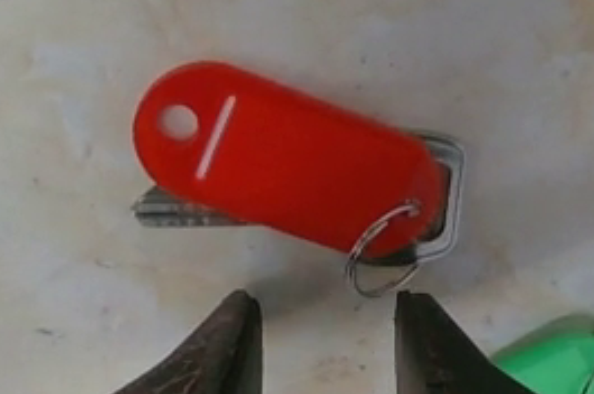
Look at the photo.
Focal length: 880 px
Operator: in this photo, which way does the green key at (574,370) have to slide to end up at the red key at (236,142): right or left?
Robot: Left
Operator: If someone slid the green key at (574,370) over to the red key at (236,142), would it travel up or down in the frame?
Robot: Up
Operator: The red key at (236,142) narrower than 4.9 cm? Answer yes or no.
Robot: Yes
